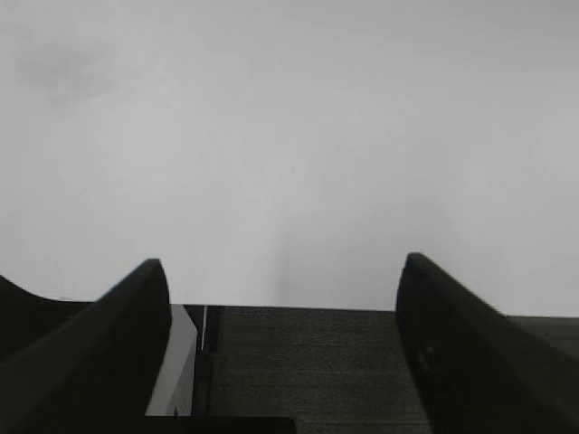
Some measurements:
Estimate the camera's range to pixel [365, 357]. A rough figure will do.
Roughly 115 centimeters.
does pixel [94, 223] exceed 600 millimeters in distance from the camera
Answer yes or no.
No
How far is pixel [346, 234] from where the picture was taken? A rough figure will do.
Approximately 28 centimeters.
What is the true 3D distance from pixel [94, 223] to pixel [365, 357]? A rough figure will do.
My estimate is 102 centimeters.
